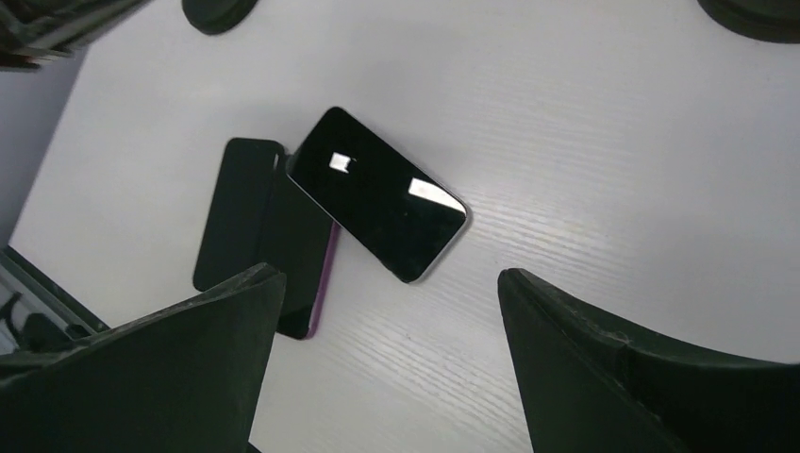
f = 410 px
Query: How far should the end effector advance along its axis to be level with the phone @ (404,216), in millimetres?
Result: 114 mm
